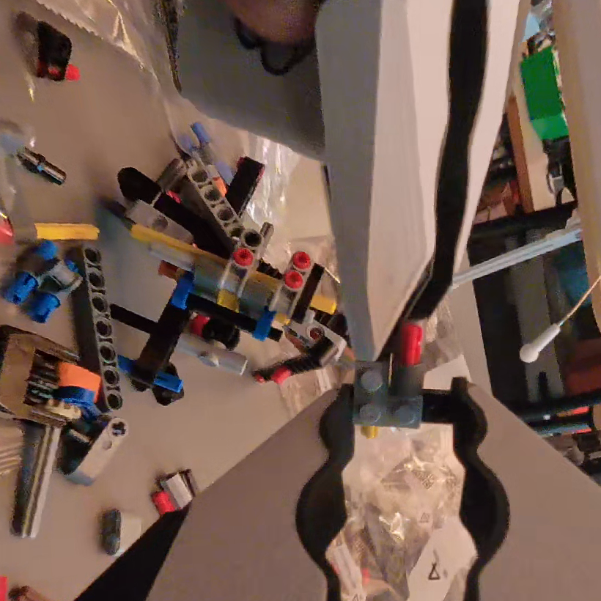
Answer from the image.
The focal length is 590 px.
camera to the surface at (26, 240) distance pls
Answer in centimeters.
20.3 cm

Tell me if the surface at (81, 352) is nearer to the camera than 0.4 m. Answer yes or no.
yes

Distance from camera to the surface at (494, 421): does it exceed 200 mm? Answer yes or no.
no

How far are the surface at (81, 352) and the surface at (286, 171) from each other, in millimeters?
171 mm

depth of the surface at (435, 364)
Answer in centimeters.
44.1 cm

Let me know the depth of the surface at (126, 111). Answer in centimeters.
26.4 cm

